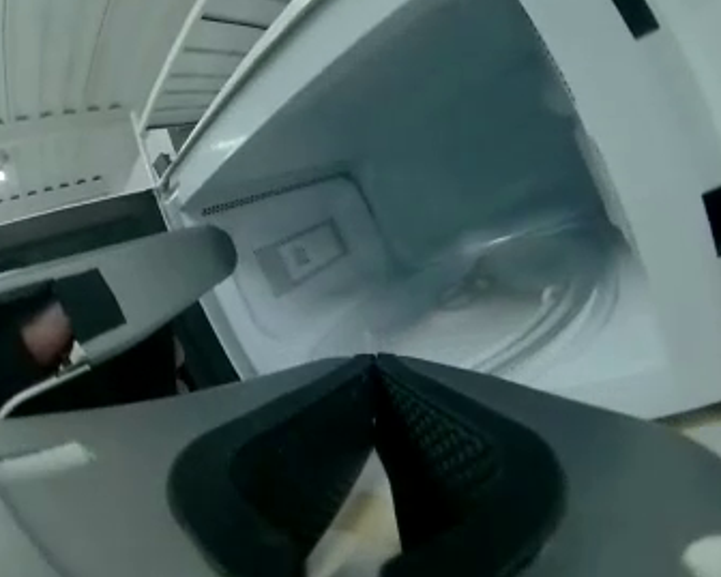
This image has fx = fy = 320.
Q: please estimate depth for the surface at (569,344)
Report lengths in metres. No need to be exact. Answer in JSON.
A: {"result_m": 0.15}
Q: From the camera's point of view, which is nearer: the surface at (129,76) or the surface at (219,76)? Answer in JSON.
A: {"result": "surface at (219,76)"}
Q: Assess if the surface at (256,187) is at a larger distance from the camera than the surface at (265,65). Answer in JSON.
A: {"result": true}
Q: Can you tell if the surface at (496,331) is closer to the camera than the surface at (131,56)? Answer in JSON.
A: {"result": true}
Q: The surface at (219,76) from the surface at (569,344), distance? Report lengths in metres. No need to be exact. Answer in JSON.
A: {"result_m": 1.94}
